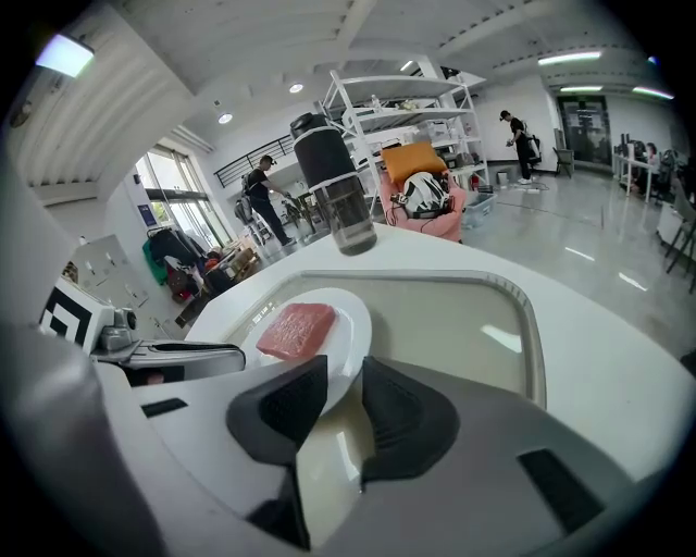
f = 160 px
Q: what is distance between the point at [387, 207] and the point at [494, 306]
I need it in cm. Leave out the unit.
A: 141.0
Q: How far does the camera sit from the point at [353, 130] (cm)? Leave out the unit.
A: 133.7
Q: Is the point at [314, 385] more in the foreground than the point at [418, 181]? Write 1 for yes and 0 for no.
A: 1
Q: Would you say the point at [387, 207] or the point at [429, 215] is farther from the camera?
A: point at [387, 207]
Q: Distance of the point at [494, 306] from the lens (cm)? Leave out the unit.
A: 11.3
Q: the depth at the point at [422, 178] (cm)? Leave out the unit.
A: 115.4
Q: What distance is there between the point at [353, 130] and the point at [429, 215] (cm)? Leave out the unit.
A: 117.1
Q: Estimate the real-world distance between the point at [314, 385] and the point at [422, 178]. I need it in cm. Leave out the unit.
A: 151.0
